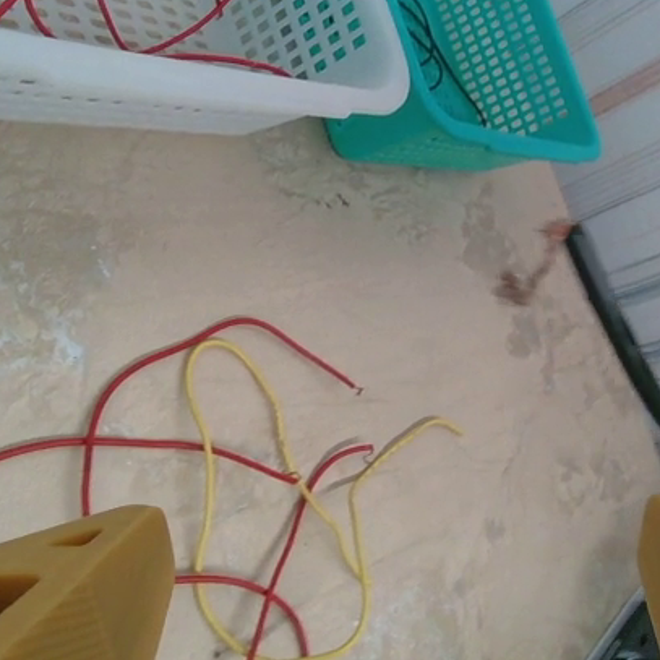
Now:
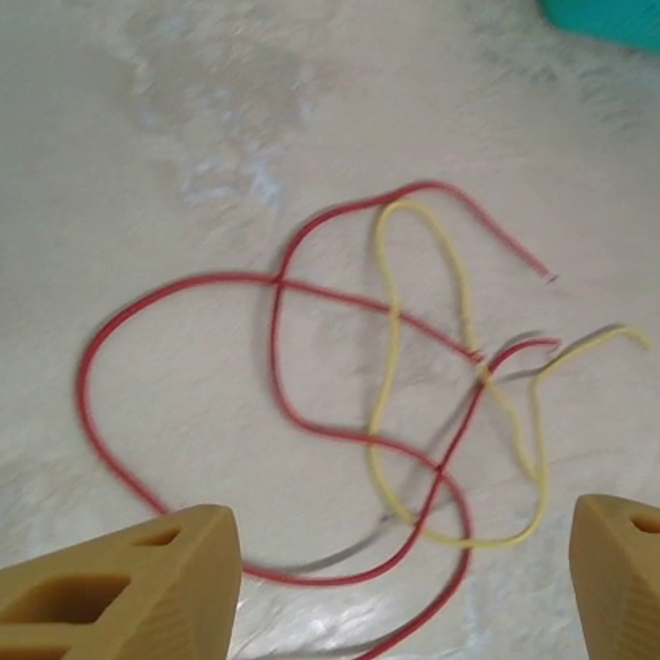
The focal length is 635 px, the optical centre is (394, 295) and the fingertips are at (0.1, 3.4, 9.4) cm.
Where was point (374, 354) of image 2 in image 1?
[194, 492]
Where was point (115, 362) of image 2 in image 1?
out of view
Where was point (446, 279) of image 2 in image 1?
[261, 406]
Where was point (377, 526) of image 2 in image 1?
out of view
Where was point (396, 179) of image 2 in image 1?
[203, 320]
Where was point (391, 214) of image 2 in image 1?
[200, 355]
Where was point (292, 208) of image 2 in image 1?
[99, 366]
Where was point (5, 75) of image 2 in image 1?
out of view
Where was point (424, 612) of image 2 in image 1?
out of view
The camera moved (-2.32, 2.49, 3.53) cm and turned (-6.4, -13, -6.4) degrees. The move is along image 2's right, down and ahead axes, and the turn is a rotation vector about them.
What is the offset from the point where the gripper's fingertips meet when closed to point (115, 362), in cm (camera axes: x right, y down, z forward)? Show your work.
Same point in image 1: out of view, so can't triangulate
Estimated depth ≈ 22.1 cm
Right of the camera = (x − centre x) × depth ÷ focal length = (115 − 394) × 22.1 ÷ 635 = -9.7 cm
Down from the camera = (y − centre y) × depth ÷ focal length = (362 − 295) × 22.1 ÷ 635 = 2.3 cm
Offset = (right, down, depth) − fingertips = (-9.7, 2.3, 22.1) − (0.1, 3.4, 9.4) = (-9.8, -1.1, 12.7) cm
Would the fingertips close on that exact spot? no
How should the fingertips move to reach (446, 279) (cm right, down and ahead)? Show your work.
Same point in image 1: (261, 406)
Lens distortion: small
With the camera's turn undone = (261, 406) rotated by (6.4, 13, 6.4) degrees = (400, 325)
Disparity in x = 400 − 446 = -46 px
Pixels from centre = 400 − 394 = 6 px
Depth = (focal length × move right − pixels from centre × move ahead) ÷ disparity = (635 × (-2.32) − 6 × 3.53) ÷ (-46) = (-1473.2 − 21.18) ÷ (-46) = -1494.38 ÷ (-46) = 32.5 cm
Right of the camera = (x − centre x) × depth ÷ focal length = (446 − 394) × 32.5 ÷ 635 = 2.7 cm
Down from the camera = (y − centre y) × depth ÷ focal length = (279 − 295) × 32.5 ÷ 635 = -0.8 cm
Offset = (right, down, depth) − fingertips = (2.7, -0.8, 32.5) − (0.1, 3.4, 9.4) = (2.6, -4.2, 23.1) cm
Would the fingertips close on that exact spot? no
